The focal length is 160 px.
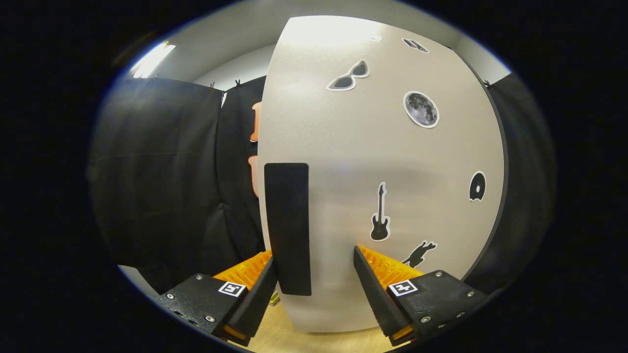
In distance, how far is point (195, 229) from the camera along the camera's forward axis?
2.330 ft

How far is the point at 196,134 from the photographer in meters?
0.756

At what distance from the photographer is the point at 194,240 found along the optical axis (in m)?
0.691

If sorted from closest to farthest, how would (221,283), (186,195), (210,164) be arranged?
(221,283)
(186,195)
(210,164)

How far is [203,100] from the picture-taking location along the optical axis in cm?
77.2

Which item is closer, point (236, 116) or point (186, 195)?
point (186, 195)

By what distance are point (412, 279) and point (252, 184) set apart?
2.852ft

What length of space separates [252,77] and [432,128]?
1220mm

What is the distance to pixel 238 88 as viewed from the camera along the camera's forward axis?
876 millimetres

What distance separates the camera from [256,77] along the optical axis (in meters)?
0.825

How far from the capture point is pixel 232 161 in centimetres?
86.6

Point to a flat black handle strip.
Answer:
(287, 226)

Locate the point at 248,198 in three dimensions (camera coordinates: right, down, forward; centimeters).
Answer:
(-39.4, 10.3, 84.6)

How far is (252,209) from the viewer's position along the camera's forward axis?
0.843m

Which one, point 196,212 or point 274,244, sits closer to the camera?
point 274,244

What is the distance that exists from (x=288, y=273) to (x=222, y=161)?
0.999m

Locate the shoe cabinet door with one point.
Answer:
(392, 156)

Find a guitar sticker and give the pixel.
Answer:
(379,213)

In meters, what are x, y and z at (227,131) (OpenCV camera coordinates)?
(-0.588, -0.387, 0.879)

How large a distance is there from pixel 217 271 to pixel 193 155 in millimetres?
868
